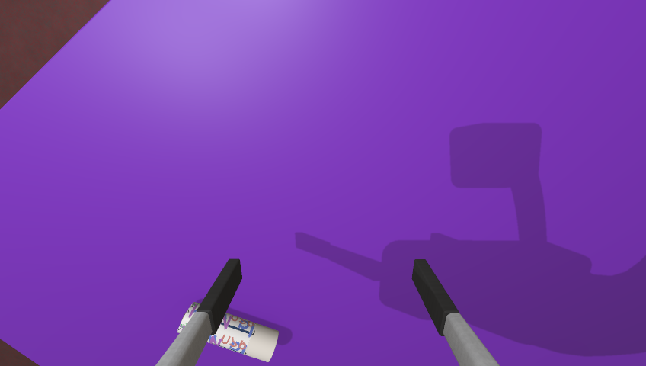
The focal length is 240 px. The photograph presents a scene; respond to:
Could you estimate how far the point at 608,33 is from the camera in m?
0.119

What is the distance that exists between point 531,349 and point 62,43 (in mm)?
1414

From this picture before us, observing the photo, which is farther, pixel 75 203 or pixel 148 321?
pixel 148 321

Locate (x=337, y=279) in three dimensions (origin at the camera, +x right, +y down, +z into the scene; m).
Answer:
(0.011, 0.071, 0.175)

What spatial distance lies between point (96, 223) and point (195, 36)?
14.4 cm

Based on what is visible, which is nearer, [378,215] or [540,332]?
[378,215]

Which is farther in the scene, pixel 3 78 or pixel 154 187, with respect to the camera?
pixel 3 78

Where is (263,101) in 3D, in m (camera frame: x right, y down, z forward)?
(-0.034, -0.046, 0.134)

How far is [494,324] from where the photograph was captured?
7.30 inches

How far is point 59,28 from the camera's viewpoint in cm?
82.0

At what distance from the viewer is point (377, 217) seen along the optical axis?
0.157m

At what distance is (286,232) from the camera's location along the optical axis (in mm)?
162

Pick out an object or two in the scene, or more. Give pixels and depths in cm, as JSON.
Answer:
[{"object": "battery", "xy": [240, 335], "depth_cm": 17.3}]

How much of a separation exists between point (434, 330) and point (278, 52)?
0.746 feet

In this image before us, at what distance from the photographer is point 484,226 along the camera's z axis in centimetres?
15.7

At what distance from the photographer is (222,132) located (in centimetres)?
14.1

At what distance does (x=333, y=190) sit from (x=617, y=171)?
0.171m

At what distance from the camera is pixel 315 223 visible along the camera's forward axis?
160mm
